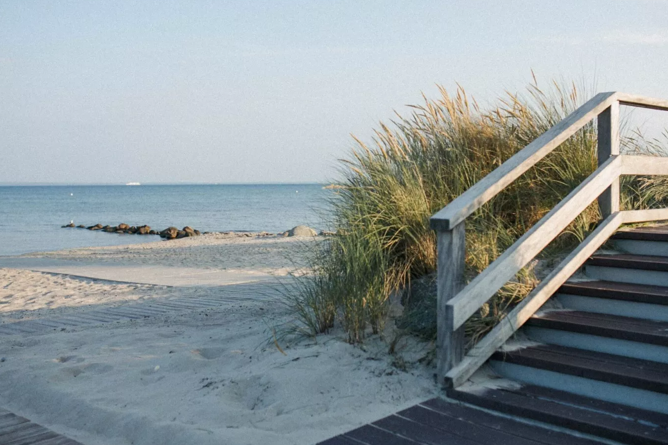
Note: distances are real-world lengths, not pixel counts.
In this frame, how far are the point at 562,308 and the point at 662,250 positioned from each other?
1051mm

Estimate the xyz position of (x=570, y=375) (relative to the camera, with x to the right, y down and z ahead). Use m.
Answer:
(1.39, 0.90, 3.58)

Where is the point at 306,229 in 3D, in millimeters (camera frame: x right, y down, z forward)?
(-1007, 274, 22807)

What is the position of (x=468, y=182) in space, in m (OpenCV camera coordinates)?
(1.24, -0.36, 5.58)

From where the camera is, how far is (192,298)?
8.18 meters

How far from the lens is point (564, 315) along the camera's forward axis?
4190 mm

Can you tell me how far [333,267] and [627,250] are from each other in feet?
7.85

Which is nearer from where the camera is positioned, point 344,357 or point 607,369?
point 607,369

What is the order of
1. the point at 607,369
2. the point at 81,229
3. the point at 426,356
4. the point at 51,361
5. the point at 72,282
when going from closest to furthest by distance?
1. the point at 607,369
2. the point at 426,356
3. the point at 51,361
4. the point at 72,282
5. the point at 81,229

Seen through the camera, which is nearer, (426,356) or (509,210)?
(426,356)

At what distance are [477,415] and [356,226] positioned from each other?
6.36 ft

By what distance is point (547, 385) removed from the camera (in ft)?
12.1

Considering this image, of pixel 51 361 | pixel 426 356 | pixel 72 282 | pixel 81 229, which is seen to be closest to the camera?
pixel 426 356

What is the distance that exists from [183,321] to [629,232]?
437 cm

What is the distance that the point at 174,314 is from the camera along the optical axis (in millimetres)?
6938

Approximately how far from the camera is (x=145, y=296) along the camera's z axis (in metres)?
8.82

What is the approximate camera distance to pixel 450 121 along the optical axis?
6147mm

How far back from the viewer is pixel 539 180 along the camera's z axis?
221 inches

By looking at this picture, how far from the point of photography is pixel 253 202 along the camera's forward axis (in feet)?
207

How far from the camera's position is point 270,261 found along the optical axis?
14.0 metres

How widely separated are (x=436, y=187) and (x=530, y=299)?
159 centimetres

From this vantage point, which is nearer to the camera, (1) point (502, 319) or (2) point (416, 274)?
(1) point (502, 319)

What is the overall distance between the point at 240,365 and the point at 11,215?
48112 millimetres
